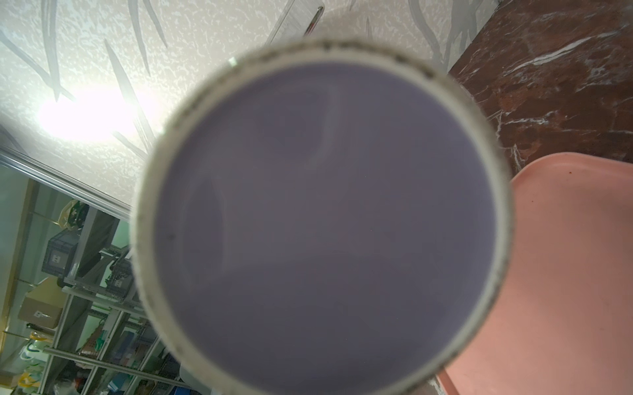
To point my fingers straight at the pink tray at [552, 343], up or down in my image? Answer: Down.
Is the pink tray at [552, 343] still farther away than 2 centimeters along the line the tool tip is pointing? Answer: Yes.
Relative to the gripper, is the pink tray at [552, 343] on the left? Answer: No.
